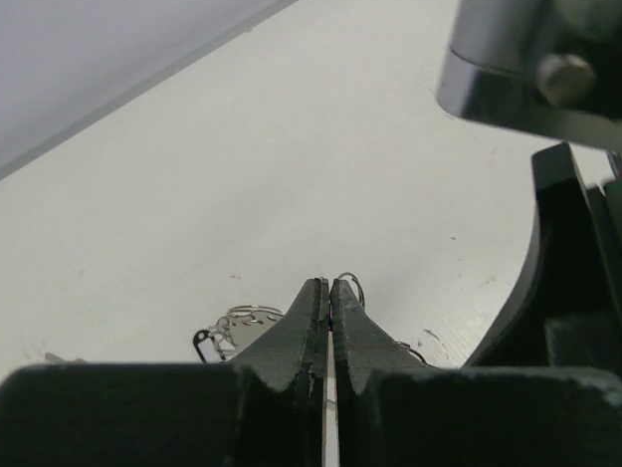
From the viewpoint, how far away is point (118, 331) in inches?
18.75

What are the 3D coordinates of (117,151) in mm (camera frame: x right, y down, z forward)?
(-249, -106, 573)

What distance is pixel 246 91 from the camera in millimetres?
582

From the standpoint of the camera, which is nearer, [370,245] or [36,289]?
[370,245]

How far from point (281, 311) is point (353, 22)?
1.361 ft

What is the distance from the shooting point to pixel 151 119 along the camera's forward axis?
0.59m

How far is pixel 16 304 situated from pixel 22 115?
232mm

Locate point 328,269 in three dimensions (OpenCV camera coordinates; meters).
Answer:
(0.020, 0.039, 0.468)

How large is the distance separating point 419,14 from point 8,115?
1.791 ft

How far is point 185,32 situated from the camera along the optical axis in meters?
0.58

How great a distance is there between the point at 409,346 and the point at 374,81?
13.26 inches

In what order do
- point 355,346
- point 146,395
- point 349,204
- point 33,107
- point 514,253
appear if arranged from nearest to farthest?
point 146,395
point 355,346
point 514,253
point 349,204
point 33,107

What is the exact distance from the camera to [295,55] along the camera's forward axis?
23.39 inches

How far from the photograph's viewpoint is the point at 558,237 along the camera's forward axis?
108 millimetres

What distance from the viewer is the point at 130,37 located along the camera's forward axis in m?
0.55

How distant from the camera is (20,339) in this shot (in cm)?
48.9

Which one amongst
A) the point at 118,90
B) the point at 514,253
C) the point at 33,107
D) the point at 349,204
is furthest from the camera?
the point at 118,90

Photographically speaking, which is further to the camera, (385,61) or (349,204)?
(385,61)

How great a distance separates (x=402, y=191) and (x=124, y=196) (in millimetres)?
337

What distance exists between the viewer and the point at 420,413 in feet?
0.10

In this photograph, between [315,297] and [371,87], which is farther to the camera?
[371,87]

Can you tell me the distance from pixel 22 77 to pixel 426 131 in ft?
1.58

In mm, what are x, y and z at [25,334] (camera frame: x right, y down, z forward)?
(-314, 111, 491)
